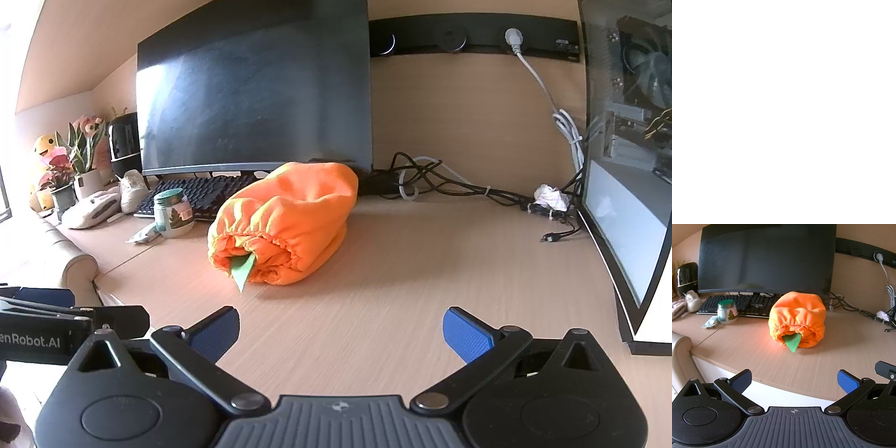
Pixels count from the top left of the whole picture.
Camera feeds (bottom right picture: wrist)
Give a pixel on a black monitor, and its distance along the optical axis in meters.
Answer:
(766, 256), 0.467 meters

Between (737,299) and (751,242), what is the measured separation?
26.2 cm

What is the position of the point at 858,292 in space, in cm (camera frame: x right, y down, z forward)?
(36.8, -22.3, 58.1)

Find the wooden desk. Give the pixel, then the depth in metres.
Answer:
(811, 366), 0.307 metres

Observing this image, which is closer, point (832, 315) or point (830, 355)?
point (830, 355)

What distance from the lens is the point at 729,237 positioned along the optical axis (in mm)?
456

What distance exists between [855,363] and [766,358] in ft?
0.76

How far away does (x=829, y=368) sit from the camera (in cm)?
30.2

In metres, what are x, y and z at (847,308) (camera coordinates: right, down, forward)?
(0.319, -0.144, 0.621)

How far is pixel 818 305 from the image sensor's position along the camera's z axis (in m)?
0.44

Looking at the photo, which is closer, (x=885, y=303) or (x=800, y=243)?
(x=800, y=243)

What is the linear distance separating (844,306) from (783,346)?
1.424 ft

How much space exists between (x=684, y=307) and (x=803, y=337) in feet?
2.14

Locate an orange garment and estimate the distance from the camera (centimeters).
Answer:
(797,320), 34.2 centimeters

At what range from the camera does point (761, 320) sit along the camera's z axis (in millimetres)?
499

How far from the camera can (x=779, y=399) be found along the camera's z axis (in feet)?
0.92

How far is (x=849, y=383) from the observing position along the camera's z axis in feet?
0.34

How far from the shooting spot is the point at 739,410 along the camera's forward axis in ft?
0.20

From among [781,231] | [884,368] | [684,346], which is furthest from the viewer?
[781,231]

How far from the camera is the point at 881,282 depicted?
0.51 metres
